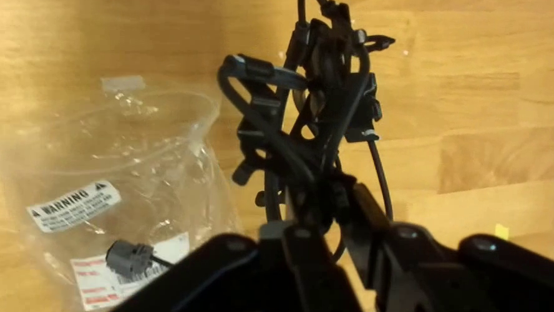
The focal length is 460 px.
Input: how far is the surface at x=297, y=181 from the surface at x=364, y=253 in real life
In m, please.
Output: around 0.039 metres
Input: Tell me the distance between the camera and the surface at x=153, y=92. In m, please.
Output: around 0.461 metres
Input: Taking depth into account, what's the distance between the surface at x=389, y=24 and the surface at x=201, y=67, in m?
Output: around 0.234 metres
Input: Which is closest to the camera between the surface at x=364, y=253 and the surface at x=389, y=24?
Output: the surface at x=364, y=253
